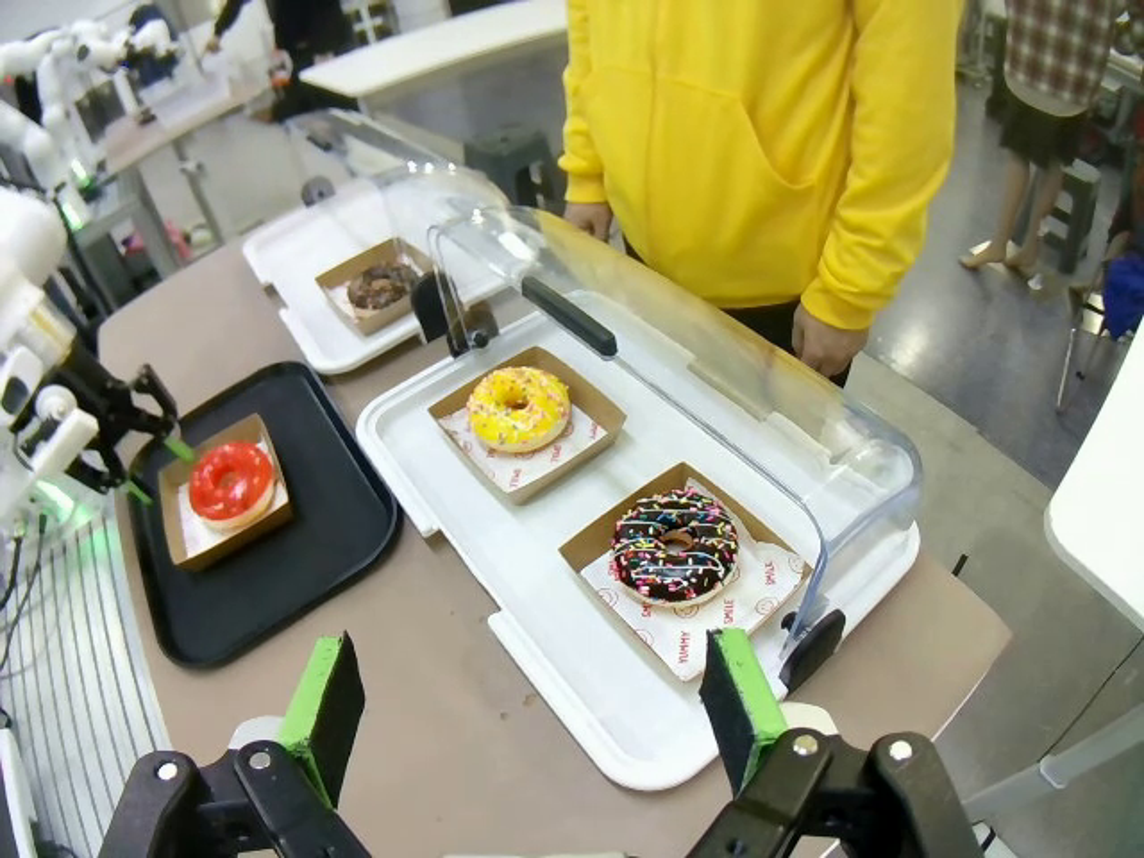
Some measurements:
The vertical direction in the picture that takes the black tray located at [217, 612] to the red-iced donut located at [233, 478] is up.
Looking at the image, the yellow donut located at [519, 406] is positioned relative to the black tray located at [217, 612] in this vertical direction: up.
For it to be horizontally centred in the picture, the black tray located at [217, 612] would have to travel to the right.
The side of the image the white tray located at [637, 719] must move toward to reach the red-iced donut located at [233, 478] is the left.
